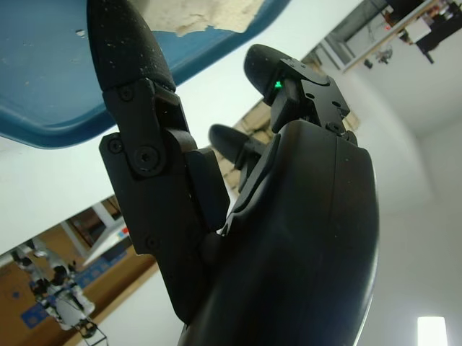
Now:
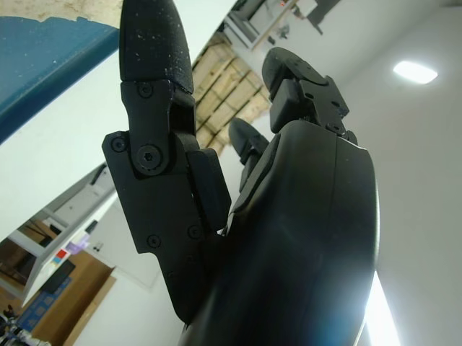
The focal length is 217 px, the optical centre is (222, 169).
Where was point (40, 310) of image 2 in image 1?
[95, 272]
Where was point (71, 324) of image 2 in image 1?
[115, 294]
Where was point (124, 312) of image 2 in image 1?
[160, 300]
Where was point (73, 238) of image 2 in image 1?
hidden
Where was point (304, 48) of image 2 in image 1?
[408, 76]
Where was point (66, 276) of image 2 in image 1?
[123, 250]
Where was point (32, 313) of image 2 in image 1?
[89, 273]
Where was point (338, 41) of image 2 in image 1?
[452, 73]
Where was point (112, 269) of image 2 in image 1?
hidden
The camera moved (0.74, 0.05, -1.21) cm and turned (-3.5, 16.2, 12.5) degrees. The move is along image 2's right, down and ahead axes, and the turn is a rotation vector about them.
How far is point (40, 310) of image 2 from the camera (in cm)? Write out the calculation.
Same point in image 1: (95, 272)
Lens distortion: too large to triangulate
Depth by eye ~ 243.3 cm
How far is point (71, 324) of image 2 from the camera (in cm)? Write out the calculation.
Same point in image 1: (115, 294)
Lens distortion: small
With the camera's turn undone = (115, 294) rotated by (3.5, -16.2, -12.5) degrees = (67, 328)
Shift in x = 67 - 71 = -4 px, too small to triangulate
Depth by eye ~ 256.7 cm
